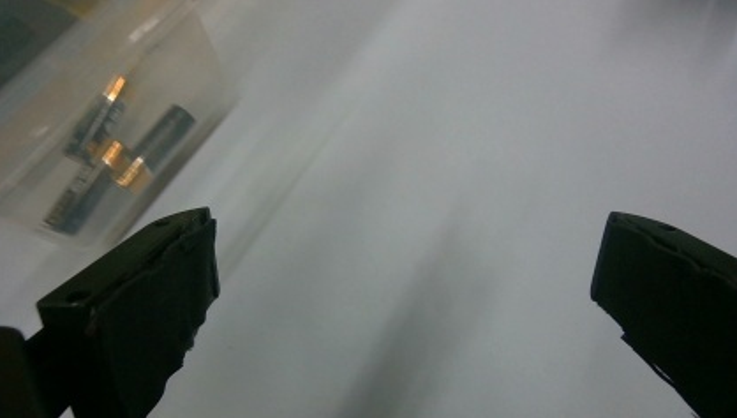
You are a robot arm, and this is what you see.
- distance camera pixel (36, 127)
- 12.6 cm
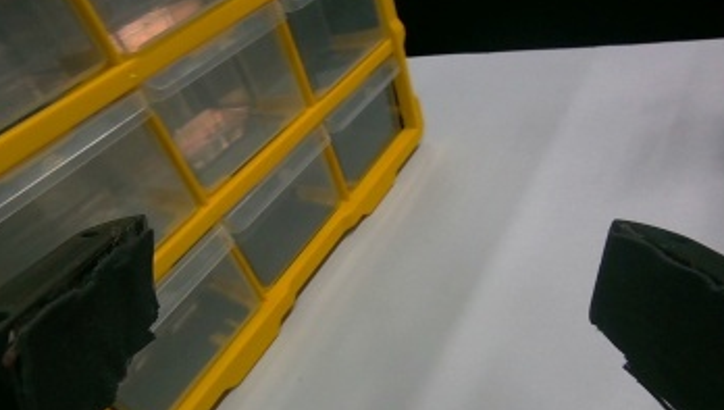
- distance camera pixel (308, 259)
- 36.4 cm
